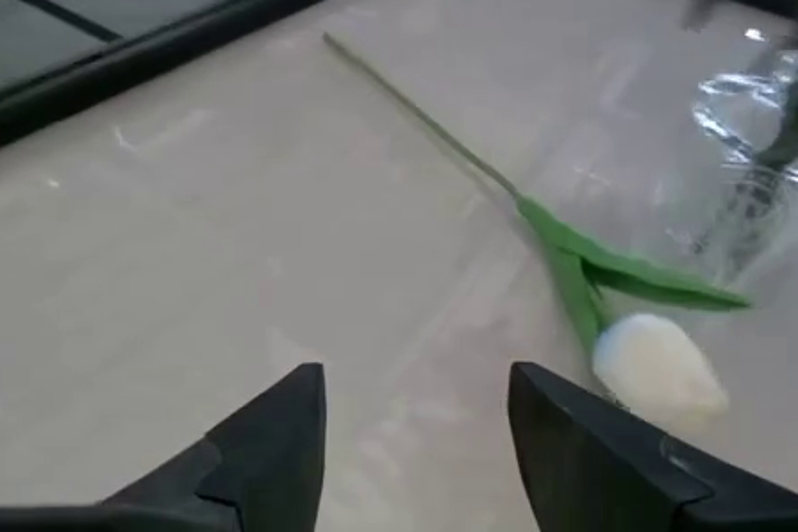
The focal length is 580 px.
How far left/right must the TCP travel to sit in line with the white bud?
About 9.0 cm to the right, I think.
How far must the end effector move forward until its tips are level with the white bud?
That'd be 8.0 cm.
